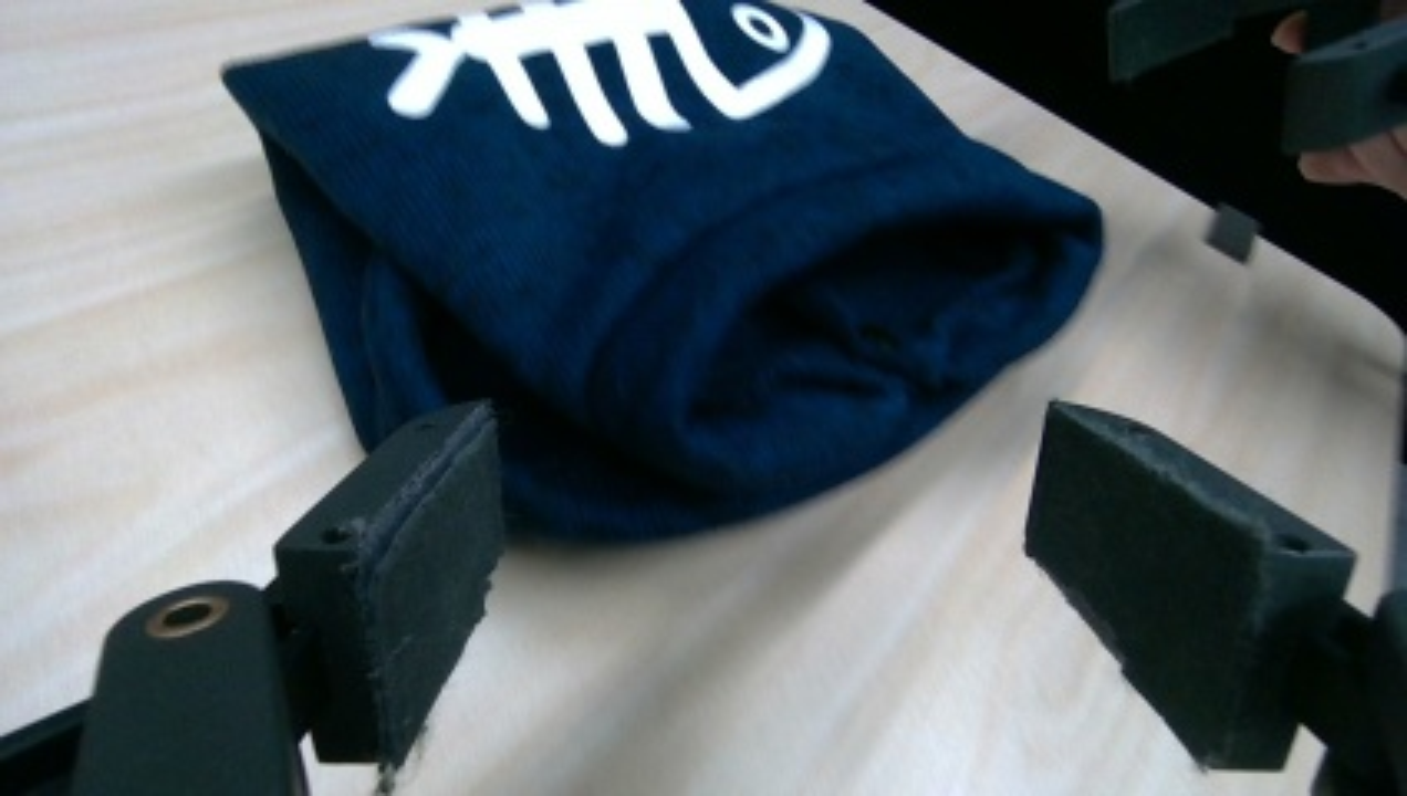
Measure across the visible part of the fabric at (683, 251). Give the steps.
True span: about 19.0 cm
Edges: (322, 324), (1048, 179)
Span in pixels = sqrt((1048 - 322)^2 + (324 - 179)^2) = 740 px
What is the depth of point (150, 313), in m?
0.169
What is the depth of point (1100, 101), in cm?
44.4
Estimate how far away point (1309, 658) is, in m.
0.062
